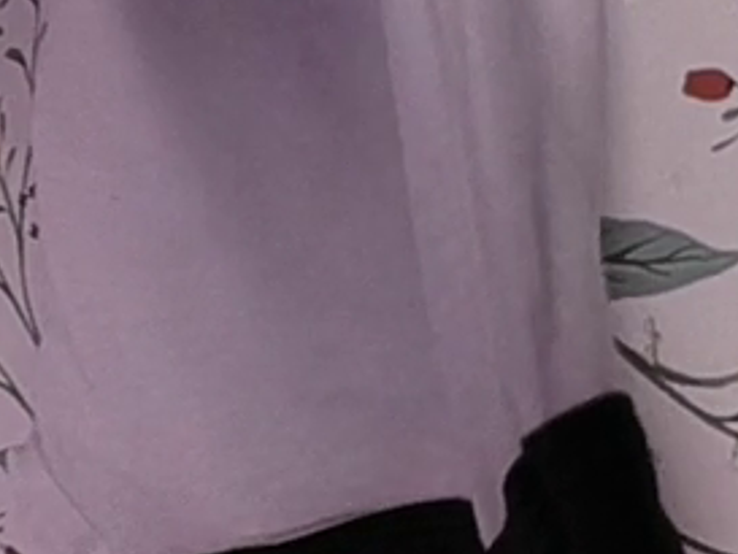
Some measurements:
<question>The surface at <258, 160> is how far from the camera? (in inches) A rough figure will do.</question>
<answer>7 in.</answer>
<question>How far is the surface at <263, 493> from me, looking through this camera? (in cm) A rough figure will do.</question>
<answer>19 cm.</answer>
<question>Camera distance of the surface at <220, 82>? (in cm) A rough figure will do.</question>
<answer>19 cm.</answer>
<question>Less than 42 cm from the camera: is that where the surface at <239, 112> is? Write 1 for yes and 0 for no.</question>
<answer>1</answer>
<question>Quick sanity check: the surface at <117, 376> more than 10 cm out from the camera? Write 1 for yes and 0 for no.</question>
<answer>1</answer>
